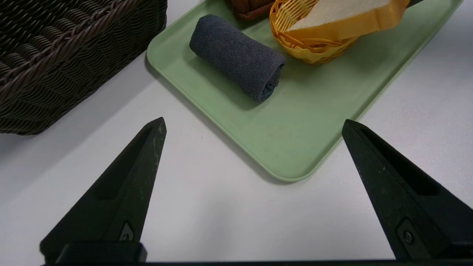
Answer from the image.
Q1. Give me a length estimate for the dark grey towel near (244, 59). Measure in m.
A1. ~0.117 metres

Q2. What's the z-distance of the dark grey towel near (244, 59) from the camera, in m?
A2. ~0.258 metres

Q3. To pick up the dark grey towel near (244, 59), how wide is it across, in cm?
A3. ~5.1 centimetres

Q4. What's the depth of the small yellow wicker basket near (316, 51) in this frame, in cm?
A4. ~25.4 centimetres

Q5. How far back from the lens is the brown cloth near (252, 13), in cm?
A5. ~30.9 centimetres

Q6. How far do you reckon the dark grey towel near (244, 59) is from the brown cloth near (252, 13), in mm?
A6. ~93 millimetres

